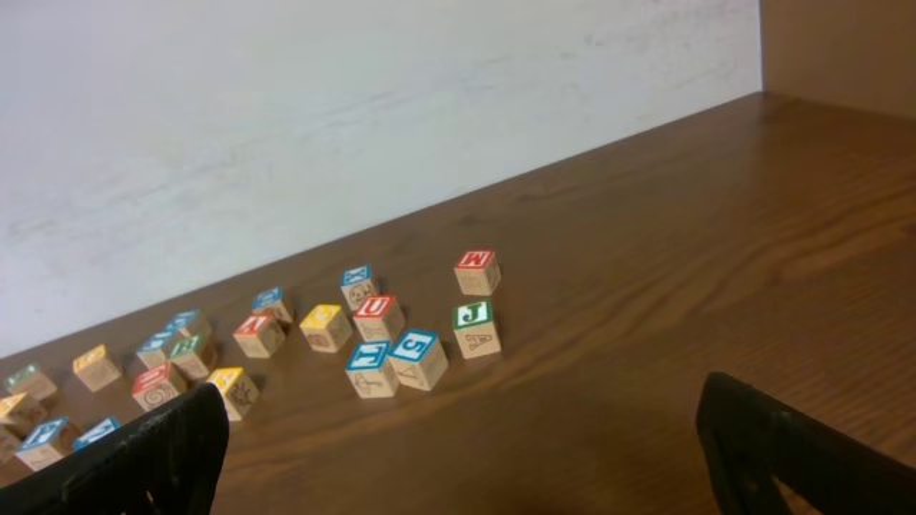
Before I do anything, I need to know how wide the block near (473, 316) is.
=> Around 3.0 centimeters
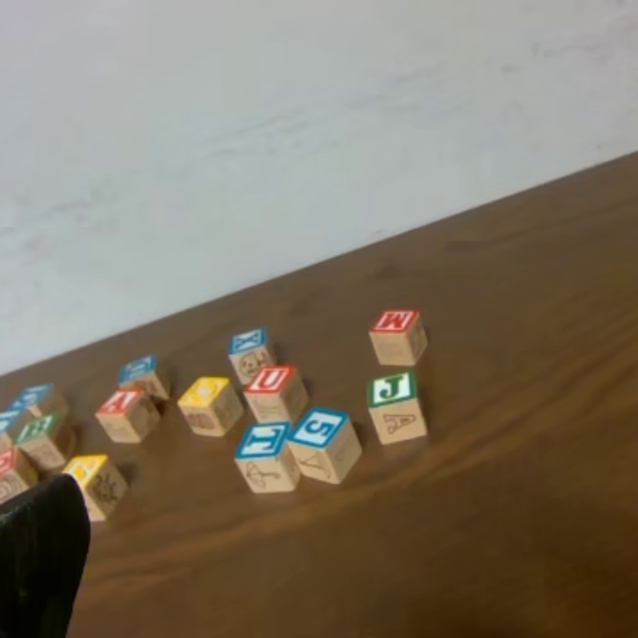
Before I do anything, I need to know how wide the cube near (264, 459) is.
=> Around 3.3 centimeters
